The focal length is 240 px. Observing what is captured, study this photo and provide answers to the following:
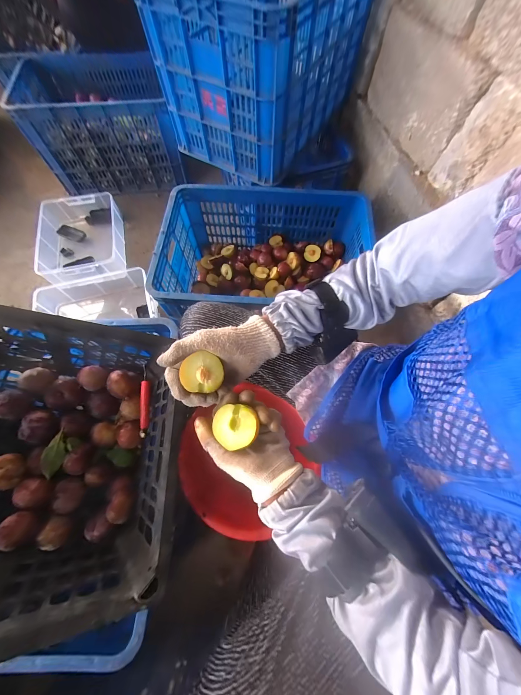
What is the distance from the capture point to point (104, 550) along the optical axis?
1.332 feet

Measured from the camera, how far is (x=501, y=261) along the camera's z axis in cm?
18.5

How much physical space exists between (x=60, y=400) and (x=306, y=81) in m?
0.886

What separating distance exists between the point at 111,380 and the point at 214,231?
0.563 metres

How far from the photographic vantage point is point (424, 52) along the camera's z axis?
0.532 m

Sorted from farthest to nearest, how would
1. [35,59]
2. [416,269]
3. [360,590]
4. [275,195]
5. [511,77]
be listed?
[35,59] → [275,195] → [511,77] → [416,269] → [360,590]

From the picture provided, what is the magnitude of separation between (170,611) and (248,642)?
0.335 meters

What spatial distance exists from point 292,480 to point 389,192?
86.1 cm

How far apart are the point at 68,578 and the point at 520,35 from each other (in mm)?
1074

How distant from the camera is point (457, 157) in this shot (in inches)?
20.60

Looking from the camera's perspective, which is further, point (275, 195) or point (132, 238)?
point (132, 238)

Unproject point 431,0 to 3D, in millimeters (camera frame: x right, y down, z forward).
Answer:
(354, -719, 497)

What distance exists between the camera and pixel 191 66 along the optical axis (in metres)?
0.535

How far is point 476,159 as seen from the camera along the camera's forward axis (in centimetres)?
48.6

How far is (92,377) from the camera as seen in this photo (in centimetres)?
47.2

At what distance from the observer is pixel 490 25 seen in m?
0.419

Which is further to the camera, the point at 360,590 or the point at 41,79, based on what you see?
the point at 41,79

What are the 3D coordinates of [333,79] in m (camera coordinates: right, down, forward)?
(0.199, -0.734, 0.657)

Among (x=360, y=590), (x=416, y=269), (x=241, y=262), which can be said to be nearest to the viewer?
(x=360, y=590)

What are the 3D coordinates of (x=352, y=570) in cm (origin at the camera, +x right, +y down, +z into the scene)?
(8.0, 19.3, 20.7)

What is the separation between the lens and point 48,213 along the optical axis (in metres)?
0.924

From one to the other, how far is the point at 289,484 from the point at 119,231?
1066 mm
